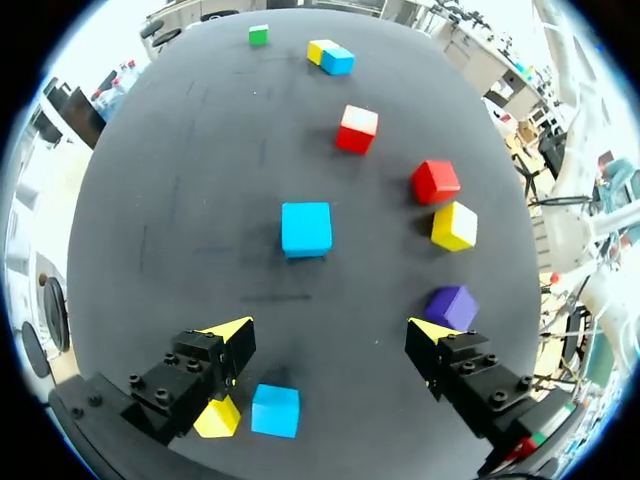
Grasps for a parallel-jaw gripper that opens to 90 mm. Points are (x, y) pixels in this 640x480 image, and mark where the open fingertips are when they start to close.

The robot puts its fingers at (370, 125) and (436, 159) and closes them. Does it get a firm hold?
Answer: No

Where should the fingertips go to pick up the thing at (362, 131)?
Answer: [[327, 128], [380, 143]]

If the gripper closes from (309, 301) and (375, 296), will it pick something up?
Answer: No

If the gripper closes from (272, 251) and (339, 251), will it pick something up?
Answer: Yes

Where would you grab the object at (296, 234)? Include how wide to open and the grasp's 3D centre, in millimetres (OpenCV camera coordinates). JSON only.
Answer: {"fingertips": [[269, 235], [341, 235]], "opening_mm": 52, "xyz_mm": [-17, -6, 151]}

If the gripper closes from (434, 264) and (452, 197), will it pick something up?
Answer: No

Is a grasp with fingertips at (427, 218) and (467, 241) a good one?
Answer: Yes

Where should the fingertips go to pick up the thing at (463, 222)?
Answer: [[414, 222], [476, 237]]

